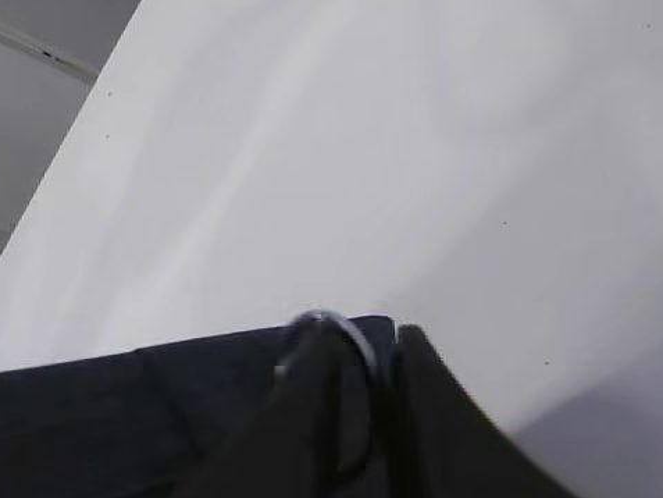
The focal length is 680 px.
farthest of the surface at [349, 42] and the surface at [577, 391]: the surface at [349, 42]
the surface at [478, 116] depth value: 31.0 centimeters
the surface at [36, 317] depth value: 63.8 centimeters
